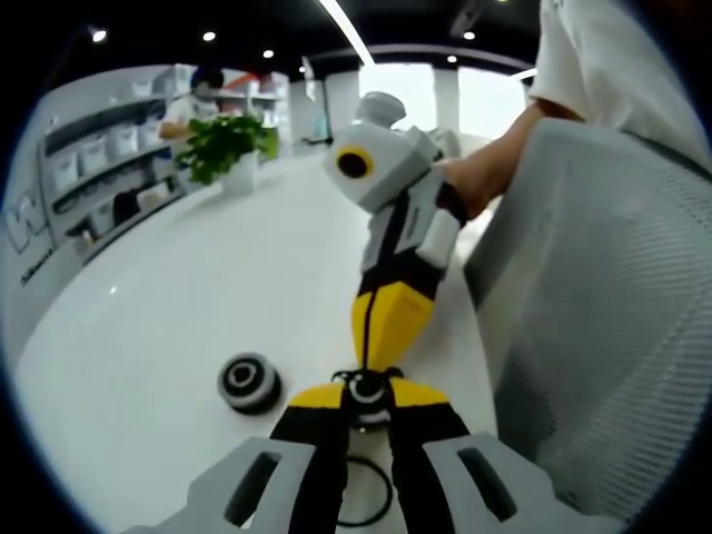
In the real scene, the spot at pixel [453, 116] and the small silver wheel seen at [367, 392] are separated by 538.9 cm, point to point.
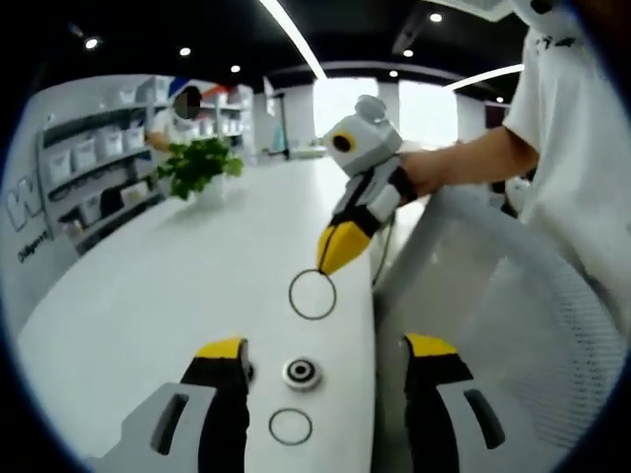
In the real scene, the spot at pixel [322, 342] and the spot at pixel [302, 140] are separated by 527.1 cm, point to point.
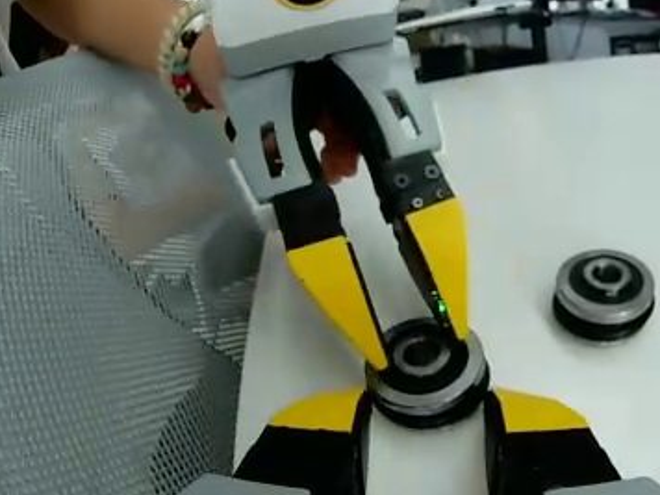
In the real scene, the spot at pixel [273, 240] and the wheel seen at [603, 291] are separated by 20.5 cm, point to point.
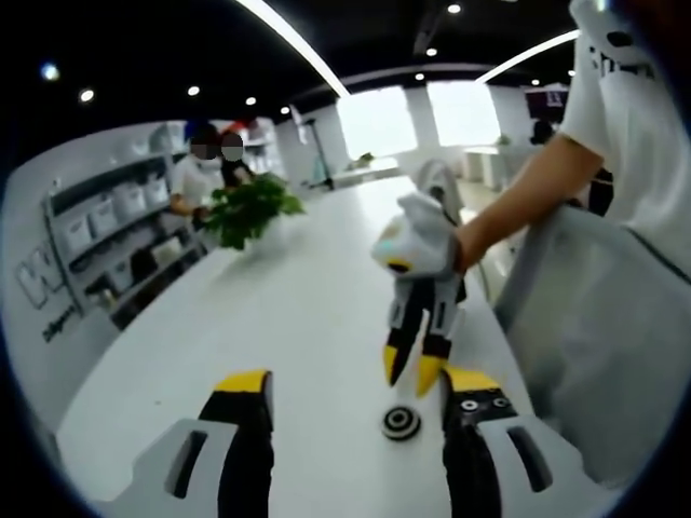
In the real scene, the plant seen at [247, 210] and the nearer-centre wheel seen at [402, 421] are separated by 70.6 cm, point to point.
